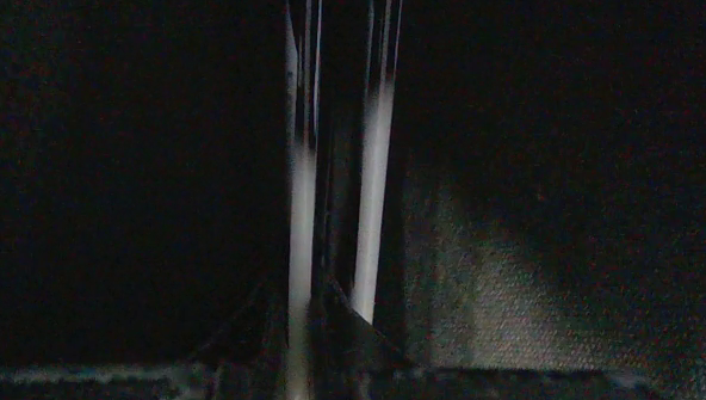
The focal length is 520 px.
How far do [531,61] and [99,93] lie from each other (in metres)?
0.124

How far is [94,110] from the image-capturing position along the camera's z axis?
0.149 meters

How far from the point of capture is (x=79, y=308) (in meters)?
0.150

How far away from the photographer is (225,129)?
0.498 feet

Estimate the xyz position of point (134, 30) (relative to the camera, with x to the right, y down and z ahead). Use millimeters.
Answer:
(-65, -50, 148)

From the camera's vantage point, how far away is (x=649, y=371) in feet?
0.515

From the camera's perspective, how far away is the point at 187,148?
15.2 cm

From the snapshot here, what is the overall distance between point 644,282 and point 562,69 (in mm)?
67

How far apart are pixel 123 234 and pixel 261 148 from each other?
0.051 m

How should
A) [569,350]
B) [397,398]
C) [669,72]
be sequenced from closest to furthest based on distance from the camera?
1. [397,398]
2. [669,72]
3. [569,350]

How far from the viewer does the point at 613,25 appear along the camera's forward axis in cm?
13.6

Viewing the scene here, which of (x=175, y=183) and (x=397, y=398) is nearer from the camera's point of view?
(x=397, y=398)

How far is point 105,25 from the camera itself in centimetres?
14.6

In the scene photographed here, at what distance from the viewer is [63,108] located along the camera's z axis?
14.6 centimetres

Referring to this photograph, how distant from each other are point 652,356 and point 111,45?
0.604 feet

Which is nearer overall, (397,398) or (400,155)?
(397,398)

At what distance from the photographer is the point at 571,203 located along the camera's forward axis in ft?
0.526

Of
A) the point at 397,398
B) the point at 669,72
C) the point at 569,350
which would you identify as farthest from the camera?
the point at 569,350

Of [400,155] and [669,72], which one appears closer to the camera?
[669,72]

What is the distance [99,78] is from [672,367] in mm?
188

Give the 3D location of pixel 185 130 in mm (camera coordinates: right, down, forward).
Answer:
(-51, -21, 152)

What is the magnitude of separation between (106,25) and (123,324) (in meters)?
0.090

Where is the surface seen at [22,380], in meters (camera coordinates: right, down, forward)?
(-0.022, 0.012, 0.032)
